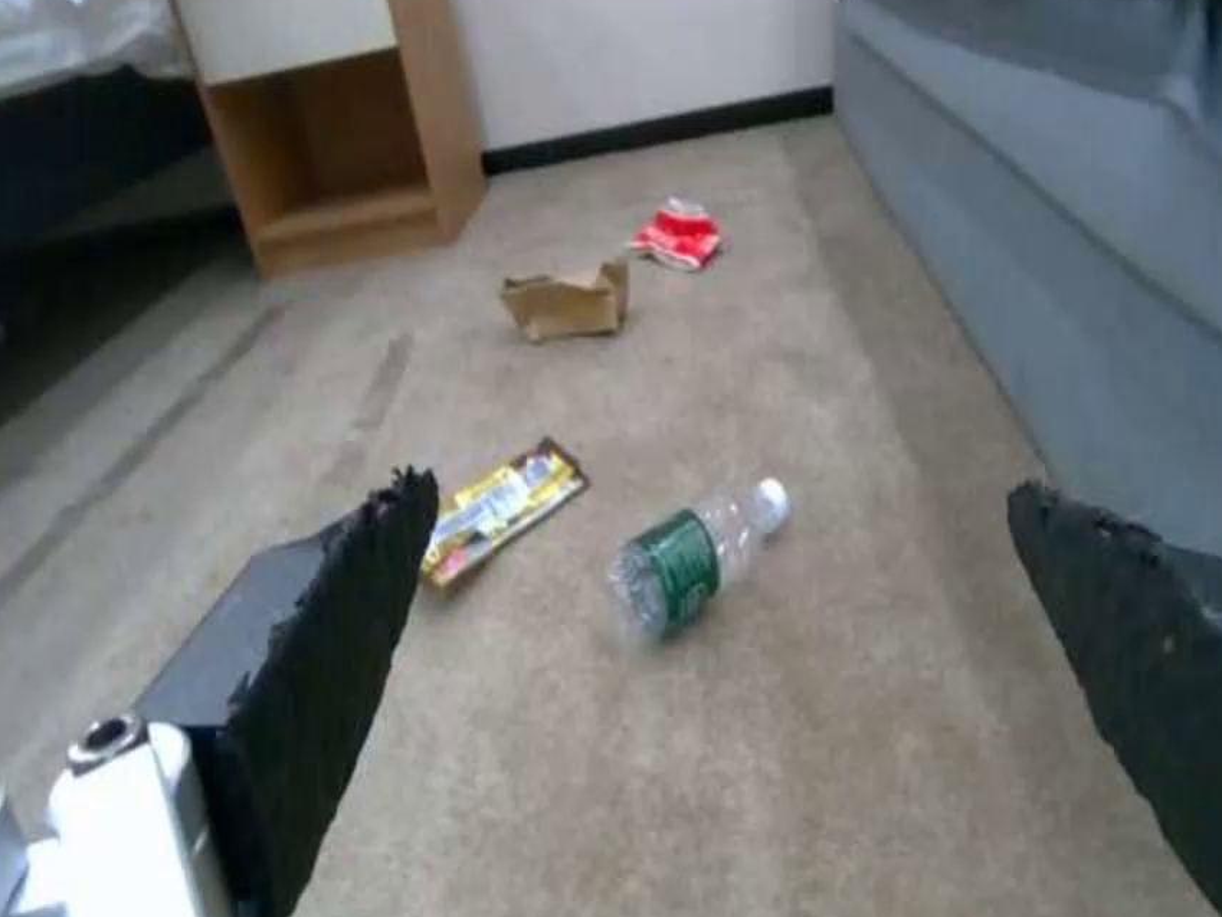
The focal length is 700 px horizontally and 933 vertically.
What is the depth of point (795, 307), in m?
0.955
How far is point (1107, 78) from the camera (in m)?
0.460
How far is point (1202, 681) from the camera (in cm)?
8.3
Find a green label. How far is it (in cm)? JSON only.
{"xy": [677, 546], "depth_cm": 53.7}
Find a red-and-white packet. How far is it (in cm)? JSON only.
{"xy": [681, 236], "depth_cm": 115.3}
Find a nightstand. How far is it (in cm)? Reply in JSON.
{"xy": [326, 133], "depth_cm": 158.7}
